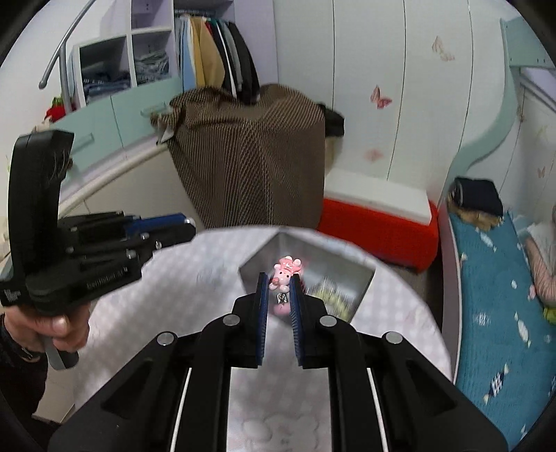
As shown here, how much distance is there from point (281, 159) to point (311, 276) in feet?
1.689

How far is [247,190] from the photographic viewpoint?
27.41 inches

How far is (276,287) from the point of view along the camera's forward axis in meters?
0.136

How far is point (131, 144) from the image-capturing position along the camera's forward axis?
70.3 cm

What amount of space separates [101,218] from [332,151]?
1293 mm

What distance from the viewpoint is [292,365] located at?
216 millimetres

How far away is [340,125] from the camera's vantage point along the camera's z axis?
1.028 metres

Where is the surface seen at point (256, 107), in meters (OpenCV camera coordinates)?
(-0.091, -0.524, 0.842)

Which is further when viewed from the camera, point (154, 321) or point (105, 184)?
point (105, 184)

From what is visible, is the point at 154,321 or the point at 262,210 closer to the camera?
the point at 154,321

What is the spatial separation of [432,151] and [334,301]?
116.2 centimetres

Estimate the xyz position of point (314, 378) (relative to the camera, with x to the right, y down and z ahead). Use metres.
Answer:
(0.043, 0.175, 0.200)

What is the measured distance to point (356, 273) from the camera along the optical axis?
0.260 metres

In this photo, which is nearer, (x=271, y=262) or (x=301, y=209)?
(x=271, y=262)

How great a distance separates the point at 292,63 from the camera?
100.9 centimetres

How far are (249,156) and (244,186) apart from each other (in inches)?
4.06

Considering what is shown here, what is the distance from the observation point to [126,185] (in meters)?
0.664

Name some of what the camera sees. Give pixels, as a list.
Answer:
- pink cartoon-figure charm (284,275)
